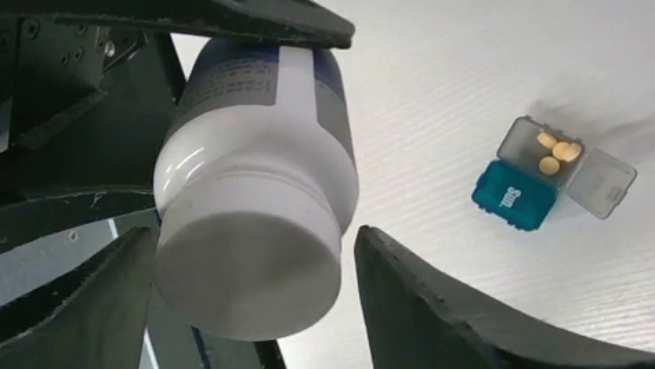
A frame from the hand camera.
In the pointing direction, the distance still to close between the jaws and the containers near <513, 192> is 10 cm.
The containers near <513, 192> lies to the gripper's right.
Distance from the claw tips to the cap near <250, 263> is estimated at 4 cm.
